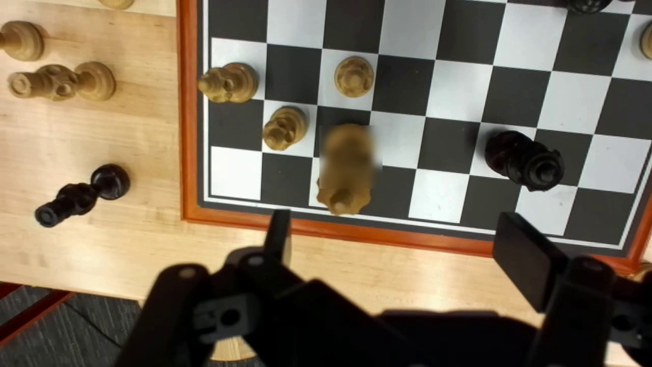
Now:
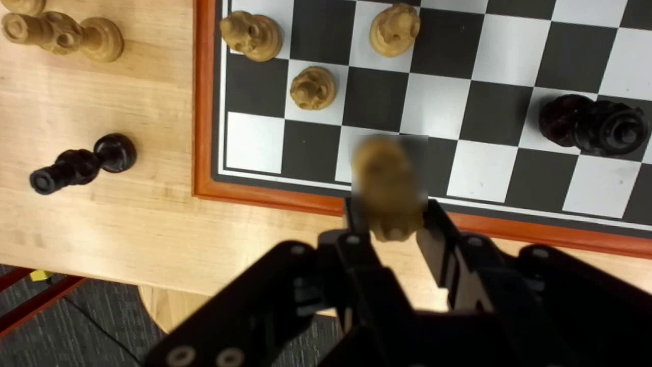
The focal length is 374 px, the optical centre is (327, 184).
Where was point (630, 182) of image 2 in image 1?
[568, 204]
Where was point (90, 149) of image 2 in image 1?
[88, 180]
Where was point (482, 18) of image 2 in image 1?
[432, 63]
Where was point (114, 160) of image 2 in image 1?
[110, 189]
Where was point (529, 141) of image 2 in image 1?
[479, 170]
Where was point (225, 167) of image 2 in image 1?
[210, 195]
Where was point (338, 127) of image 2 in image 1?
[310, 159]
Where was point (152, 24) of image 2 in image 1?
[140, 67]
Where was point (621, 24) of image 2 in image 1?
[554, 68]
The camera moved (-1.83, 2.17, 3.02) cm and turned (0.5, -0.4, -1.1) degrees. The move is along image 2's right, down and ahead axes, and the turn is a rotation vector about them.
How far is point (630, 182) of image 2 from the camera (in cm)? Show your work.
In image 1: (568, 204)
Lens distortion: small
Without the rotation = (568, 204) rotated by (-0.5, 0.4, 1.1) degrees = (571, 212)
Disparity in x = 571 − 630 = -59 px
Pixels from centre = 571 − 327 = 244 px
Depth = (focal length × move right − pixels from centre × move ahead) ÷ disparity = (374 × (-1.83) − 244 × 3.02) ÷ (-59) = (-684.42 − 736.88) ÷ (-59) = -1421.3 ÷ (-59) = 24.1 cm
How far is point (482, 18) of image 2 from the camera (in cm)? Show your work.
In image 1: (432, 63)
Lens distortion: small
Without the rotation = (432, 63) rotated by (-0.5, 0.4, 1.1) degrees = (437, 68)
Disparity in y = 68 − 18 = 50 px
Pixels from centre = 68 − 184 = -116 px
Depth = (focal length × move down − pixels from centre × move ahead) ÷ disparity = (374 × 2.17 − (-116) × 3.02) ÷ 50 = (811.58 − (-350.32)) ÷ 50 = 1161.9 ÷ 50 = 23.2 cm
